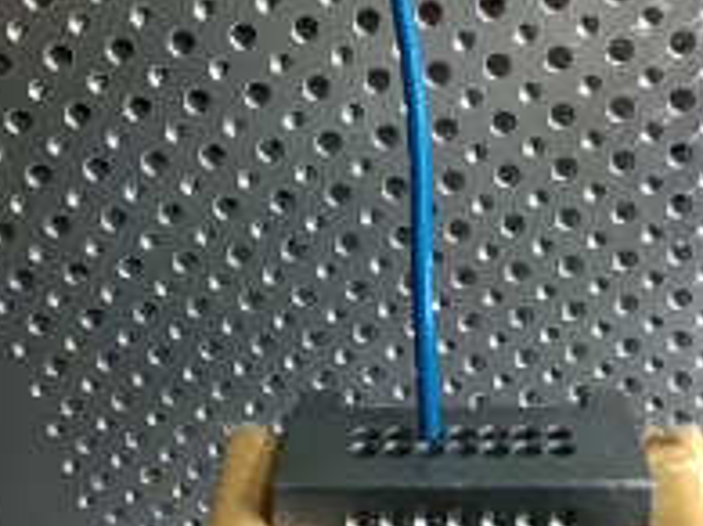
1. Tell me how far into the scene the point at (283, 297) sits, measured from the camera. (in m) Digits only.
0.407
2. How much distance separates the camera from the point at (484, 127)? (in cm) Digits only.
36.7
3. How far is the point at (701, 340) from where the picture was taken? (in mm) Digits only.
408
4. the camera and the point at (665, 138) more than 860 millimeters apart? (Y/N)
N
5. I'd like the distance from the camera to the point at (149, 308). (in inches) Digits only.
16.5
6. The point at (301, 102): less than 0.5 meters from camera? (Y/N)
Y
